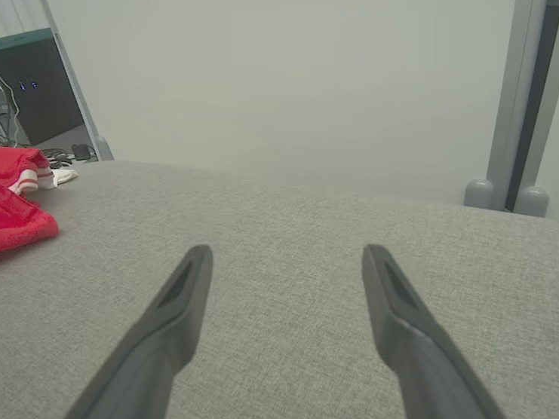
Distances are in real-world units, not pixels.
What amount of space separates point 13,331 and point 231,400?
154 mm

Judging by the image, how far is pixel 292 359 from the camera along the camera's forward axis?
17.8 cm

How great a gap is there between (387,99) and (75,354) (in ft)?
1.804

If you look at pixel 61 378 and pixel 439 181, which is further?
pixel 439 181

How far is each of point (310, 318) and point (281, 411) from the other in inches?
2.17

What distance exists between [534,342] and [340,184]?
1.826 feet

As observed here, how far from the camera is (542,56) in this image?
1.567ft

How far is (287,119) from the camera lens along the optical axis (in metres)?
0.712

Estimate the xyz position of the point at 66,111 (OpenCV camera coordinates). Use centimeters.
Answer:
(-109.1, -50.3, 189.9)

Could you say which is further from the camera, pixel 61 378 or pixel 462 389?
pixel 61 378

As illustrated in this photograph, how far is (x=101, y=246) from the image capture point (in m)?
0.297

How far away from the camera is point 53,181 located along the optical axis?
1.360 feet

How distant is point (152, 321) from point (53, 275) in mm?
239

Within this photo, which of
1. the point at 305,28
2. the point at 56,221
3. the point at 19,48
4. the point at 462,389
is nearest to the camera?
the point at 462,389

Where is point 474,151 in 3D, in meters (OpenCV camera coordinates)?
(0.297, -0.088, 0.565)

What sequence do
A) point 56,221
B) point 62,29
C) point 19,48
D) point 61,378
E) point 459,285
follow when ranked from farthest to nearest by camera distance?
point 19,48 → point 62,29 → point 56,221 → point 459,285 → point 61,378

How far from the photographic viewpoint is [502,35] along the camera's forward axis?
18.90 inches

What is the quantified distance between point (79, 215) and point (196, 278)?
31.8cm

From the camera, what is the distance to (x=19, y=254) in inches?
12.00

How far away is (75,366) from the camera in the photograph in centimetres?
19.1

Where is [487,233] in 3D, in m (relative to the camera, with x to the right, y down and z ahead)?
(0.146, 0.017, 0.258)

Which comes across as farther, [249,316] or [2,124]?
[2,124]

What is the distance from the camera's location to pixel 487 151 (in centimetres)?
55.6
